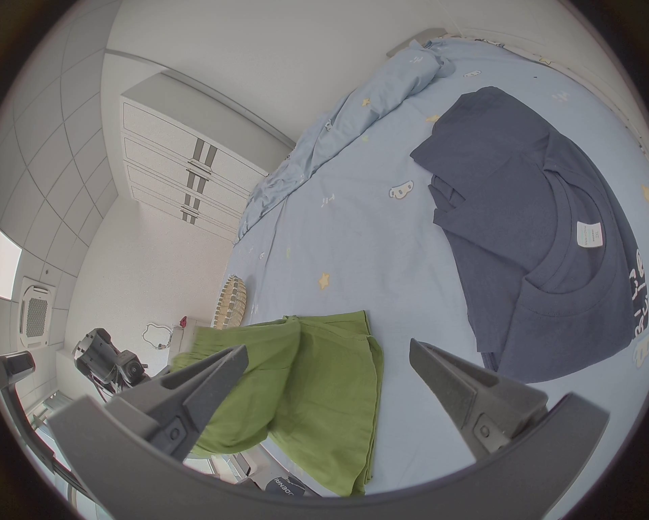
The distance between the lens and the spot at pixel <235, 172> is 51.5 inches.
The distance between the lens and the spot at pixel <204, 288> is 96.8 inches.
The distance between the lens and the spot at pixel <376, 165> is 14.8 inches.
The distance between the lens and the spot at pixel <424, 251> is 8.9 inches.
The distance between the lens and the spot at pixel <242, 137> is 47.3 inches.
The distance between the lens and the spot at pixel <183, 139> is 38.2 inches.
